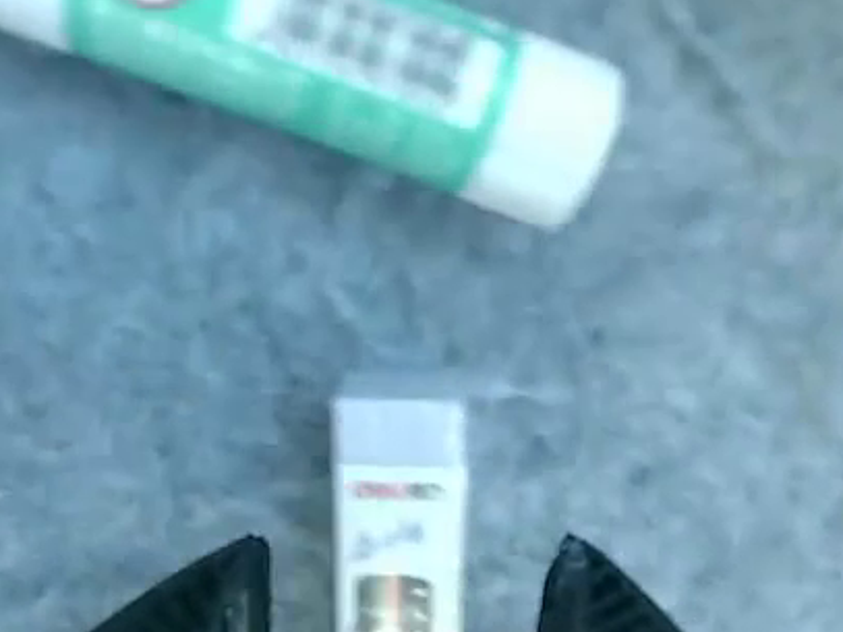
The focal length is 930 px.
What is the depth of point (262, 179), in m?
0.121
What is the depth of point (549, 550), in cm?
13.7
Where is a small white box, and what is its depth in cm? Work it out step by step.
Pixel: (398, 516)
Opposite edges: (336, 597), (462, 597)
Apparent span = 462 − 336 = 126 px
Real span ≈ 1.6 cm
Distance from the camera = focal length × real span / apparent span = 930 × 1.6 / 126 = 11.8 cm
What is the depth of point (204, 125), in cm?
11.9
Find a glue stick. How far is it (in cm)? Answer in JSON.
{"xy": [251, 38], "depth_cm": 10.1}
